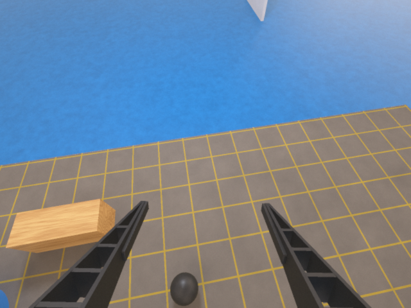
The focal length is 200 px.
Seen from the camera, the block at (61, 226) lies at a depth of 1 foot.
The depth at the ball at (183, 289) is 1 foot.
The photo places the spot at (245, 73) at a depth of 6 feet.
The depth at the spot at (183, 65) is 6 feet.
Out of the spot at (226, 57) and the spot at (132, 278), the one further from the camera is the spot at (226, 57).
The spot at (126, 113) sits 5 feet from the camera.
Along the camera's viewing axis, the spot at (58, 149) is 5 feet out.
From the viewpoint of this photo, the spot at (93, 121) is 5 feet away.
